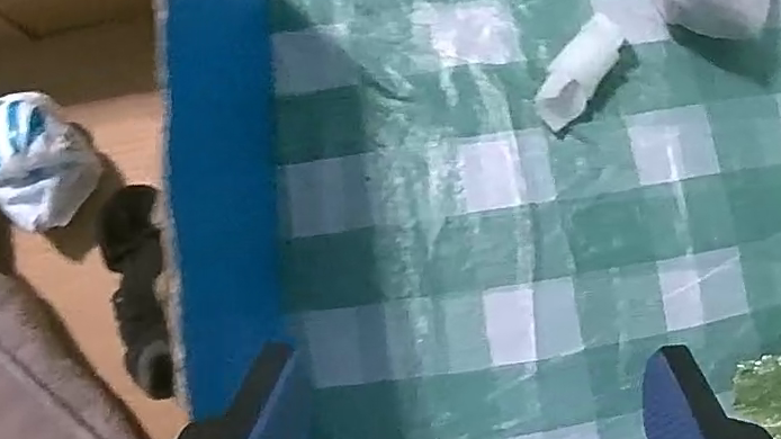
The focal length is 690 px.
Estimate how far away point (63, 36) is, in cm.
28.2
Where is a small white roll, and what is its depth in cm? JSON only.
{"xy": [576, 71], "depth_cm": 26.4}
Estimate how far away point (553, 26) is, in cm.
28.3
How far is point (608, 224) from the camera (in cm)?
26.6
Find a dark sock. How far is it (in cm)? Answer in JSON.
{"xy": [137, 285], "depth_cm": 23.0}
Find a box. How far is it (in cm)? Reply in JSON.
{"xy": [216, 117], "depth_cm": 20.1}
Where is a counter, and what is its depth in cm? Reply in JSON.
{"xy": [476, 272], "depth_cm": 26.3}
